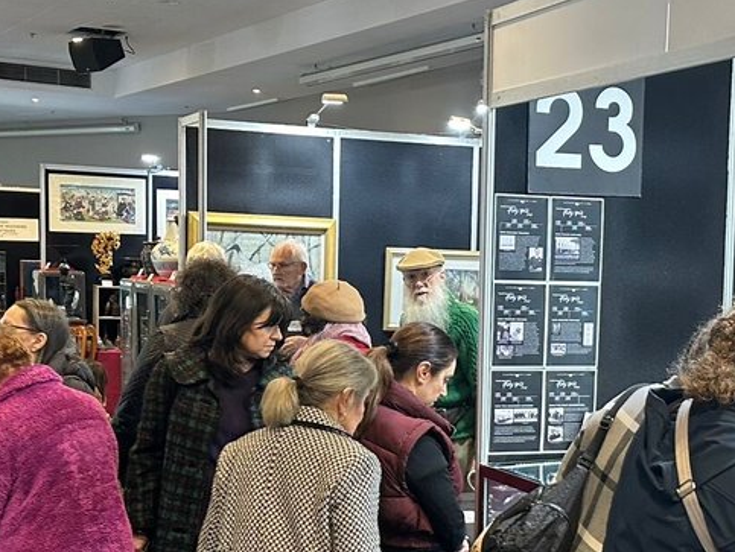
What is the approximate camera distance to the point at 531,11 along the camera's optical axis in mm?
3503

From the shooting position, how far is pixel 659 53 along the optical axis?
117 inches

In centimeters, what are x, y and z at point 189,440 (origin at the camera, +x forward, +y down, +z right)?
(314, 42, -45)

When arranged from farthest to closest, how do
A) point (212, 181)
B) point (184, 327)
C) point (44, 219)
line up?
point (44, 219) > point (212, 181) > point (184, 327)

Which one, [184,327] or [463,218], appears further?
[463,218]

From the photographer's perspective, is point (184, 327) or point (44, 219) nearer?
point (184, 327)

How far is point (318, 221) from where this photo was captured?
7060mm

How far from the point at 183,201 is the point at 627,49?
14.6 feet

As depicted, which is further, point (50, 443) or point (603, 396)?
point (603, 396)

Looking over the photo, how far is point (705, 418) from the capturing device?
2.08m

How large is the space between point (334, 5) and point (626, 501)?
8.72 m

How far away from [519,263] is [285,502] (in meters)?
1.42

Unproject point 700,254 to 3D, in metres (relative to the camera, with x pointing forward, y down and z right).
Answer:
(3.97, -0.07, 1.09)

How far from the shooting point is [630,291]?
12.8ft

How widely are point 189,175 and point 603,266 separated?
148 inches

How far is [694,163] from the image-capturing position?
3948mm

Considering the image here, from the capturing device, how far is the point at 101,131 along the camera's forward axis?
1733cm

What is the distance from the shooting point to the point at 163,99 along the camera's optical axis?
1488 centimetres

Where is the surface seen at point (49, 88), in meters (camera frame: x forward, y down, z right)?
(14.93, -2.15, -3.68)

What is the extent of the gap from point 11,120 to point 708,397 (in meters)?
16.8

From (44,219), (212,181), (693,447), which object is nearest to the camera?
(693,447)

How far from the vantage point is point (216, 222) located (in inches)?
268

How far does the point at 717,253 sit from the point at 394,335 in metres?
1.36
